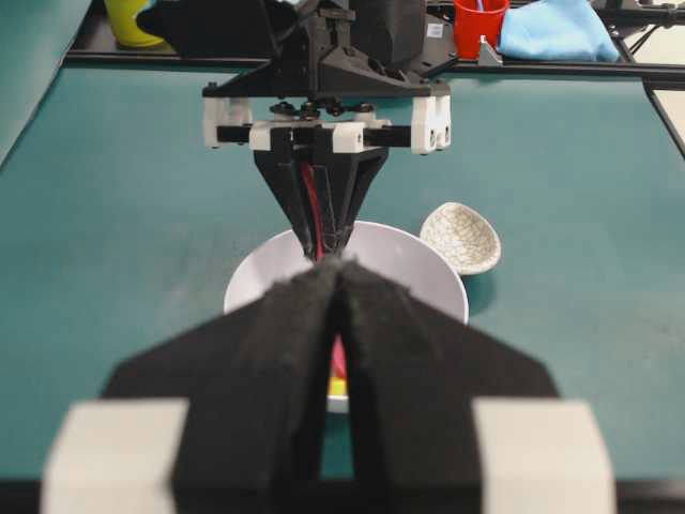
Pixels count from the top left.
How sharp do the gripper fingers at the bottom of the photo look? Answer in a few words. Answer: Blurry and out of focus
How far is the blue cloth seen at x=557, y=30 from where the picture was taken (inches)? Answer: approximately 30.8 inches
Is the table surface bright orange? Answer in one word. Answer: No
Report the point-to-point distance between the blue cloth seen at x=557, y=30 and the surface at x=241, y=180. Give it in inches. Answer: approximately 17.0 inches
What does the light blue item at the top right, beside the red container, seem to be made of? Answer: It seems to be made of soft fabric.
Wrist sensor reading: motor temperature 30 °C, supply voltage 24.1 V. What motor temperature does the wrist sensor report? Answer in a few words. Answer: 30 °C
